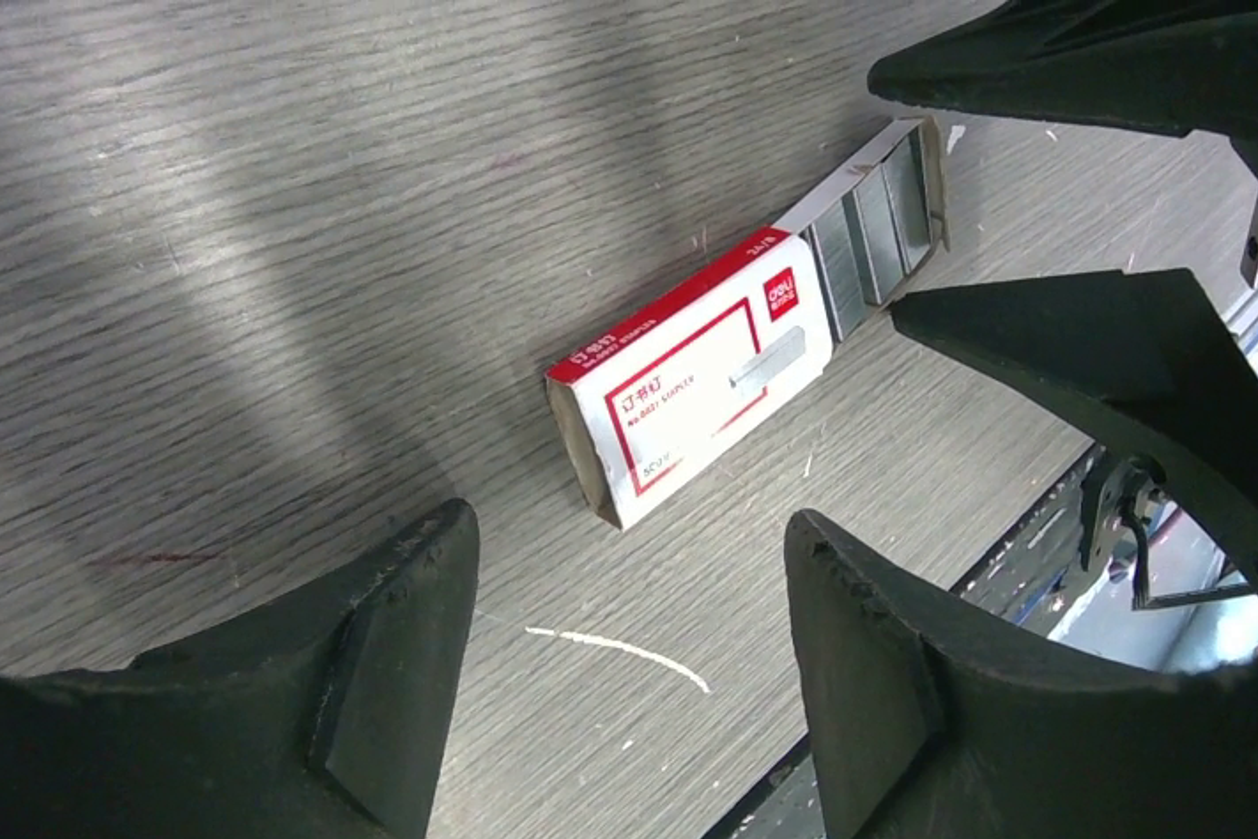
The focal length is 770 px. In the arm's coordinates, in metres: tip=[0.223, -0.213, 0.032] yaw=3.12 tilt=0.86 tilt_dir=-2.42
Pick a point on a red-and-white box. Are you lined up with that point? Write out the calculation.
Red-and-white box: pixel (666, 390)
Going straight down, the gripper lands at: (560, 487)
Error right in the picture ≈ 0.018 m
Error up in the picture ≈ 0.021 m
Picture right, in the arm's axes = (cos(yaw), sin(yaw)) = (cos(3.12), sin(3.12)) = (-1.000, 0.022)
Picture up, in the arm's axes = (-sin(yaw), cos(yaw)) = (-0.022, -1.000)
Move = error right * picture right + error up * picture up = 0.018 * (-1.000, 0.022) + 0.021 * (-0.022, -1.000) = (-0.018, -0.021) m
Target = tip + move = (0.223, -0.213) + (-0.018, -0.021) = (0.205, -0.234) m
Distance to move = sqrt((-0.018)^2 + (-0.021)^2) = 0.028 m
Lined up (within 0.02 m)? 0.028 >= 0.02, so no
